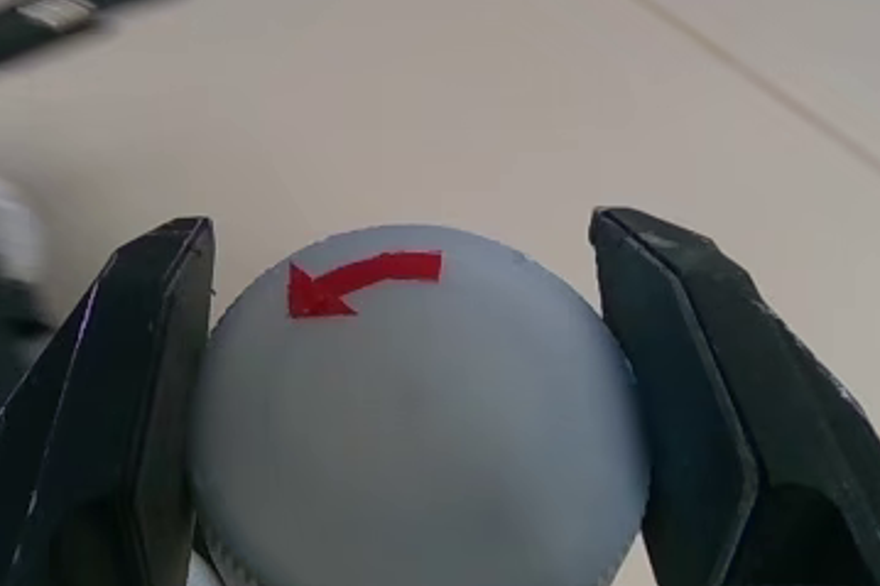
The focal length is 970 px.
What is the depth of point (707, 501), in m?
0.088
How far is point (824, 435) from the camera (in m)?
0.083
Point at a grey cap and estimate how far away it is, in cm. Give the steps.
Pixel: (420, 427)
Opposite edges: (192, 433), (641, 433)
Span in the image = 641 - 192 = 449 px
True span ≈ 4.7 cm
Depth = focal length × true span / span in the image = 970 × 4.7 / 449 = 10.2 cm
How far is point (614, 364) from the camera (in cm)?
10.6
